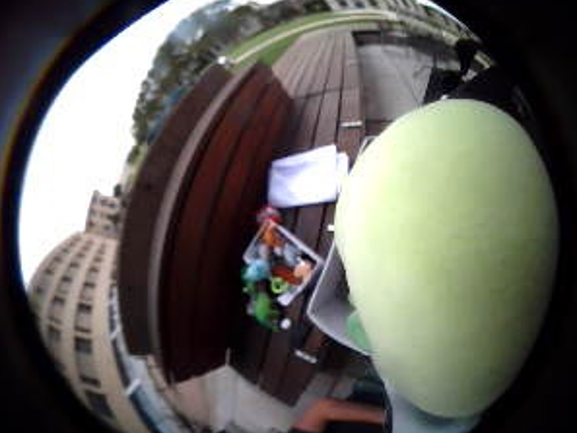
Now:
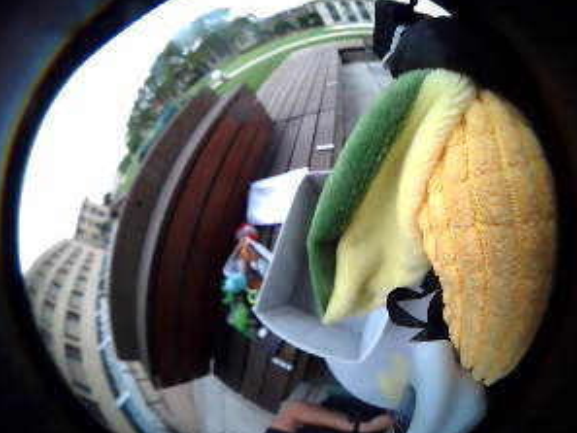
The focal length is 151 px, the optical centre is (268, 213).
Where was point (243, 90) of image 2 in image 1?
[259, 65]
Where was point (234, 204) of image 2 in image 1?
[251, 188]
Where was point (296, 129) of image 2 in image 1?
[317, 106]
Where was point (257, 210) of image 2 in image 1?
[280, 191]
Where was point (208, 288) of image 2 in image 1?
[226, 274]
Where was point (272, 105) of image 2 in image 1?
[289, 82]
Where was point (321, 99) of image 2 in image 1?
[342, 77]
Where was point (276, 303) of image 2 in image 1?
[323, 302]
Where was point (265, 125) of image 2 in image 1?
[283, 101]
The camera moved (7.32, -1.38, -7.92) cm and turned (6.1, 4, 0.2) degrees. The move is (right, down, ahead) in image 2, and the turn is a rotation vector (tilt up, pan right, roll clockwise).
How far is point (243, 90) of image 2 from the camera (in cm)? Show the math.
Match in image 1: (259, 65)
Lens distortion: too large to triangulate
Depth by eye ≈ 116.0 cm
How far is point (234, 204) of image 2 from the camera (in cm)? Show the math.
Match in image 1: (251, 188)
Lens distortion: small
With the camera's turn undone = (251, 188) rotated by (-6.1, -4, -0.2) degrees = (240, 204)
Shift in x = 240 - 234 = 6 px, too small to triangulate
Depth by eye ≈ 103.0 cm
